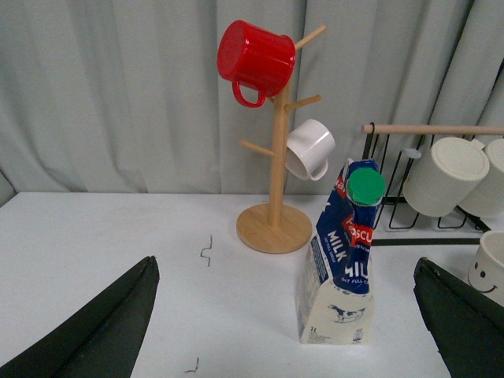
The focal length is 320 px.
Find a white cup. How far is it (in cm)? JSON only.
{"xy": [310, 143], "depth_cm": 45.7}
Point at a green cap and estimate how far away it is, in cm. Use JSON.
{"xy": [366, 183], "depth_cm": 26.0}
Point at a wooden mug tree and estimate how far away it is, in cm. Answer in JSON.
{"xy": [272, 227], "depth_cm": 51.5}
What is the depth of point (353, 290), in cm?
26.9
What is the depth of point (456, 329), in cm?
8.2
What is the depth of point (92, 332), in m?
0.067
